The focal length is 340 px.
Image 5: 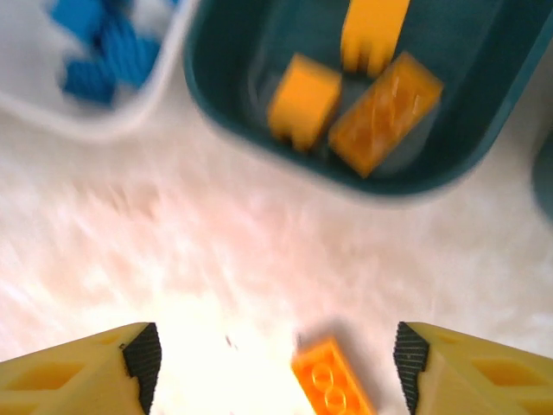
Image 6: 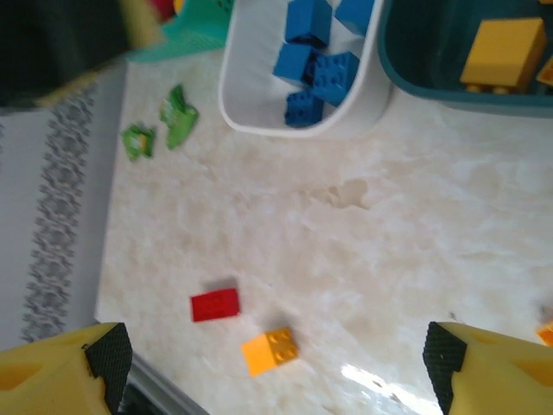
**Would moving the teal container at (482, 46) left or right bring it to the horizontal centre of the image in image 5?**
Left.

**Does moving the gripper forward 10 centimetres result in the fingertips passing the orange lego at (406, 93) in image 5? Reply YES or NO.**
NO.

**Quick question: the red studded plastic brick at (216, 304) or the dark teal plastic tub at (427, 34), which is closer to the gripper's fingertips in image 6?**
The dark teal plastic tub.

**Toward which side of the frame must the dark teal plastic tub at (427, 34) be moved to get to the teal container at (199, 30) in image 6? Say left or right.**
Left.

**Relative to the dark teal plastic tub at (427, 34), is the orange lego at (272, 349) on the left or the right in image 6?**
Left.

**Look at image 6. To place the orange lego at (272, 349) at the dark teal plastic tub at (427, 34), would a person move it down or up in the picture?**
Up.

